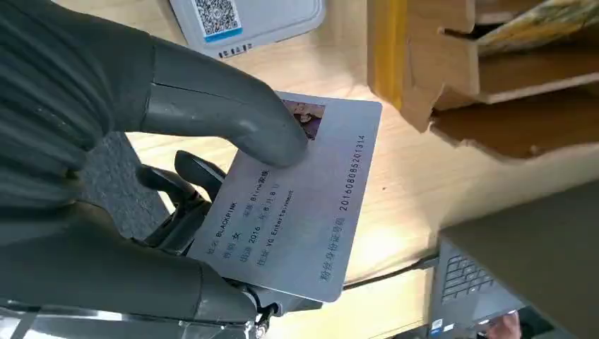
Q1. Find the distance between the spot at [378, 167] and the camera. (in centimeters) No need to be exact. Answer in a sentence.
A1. The spot at [378, 167] is at a depth of 33cm.

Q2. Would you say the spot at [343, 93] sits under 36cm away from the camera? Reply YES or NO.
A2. YES

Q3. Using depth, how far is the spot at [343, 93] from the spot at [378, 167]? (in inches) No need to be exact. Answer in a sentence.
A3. distance from the spot at [343, 93] to the spot at [378, 167] is roughly 4in

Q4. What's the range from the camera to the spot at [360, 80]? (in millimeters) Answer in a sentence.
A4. The distance from the camera to the spot at [360, 80] is 275mm.

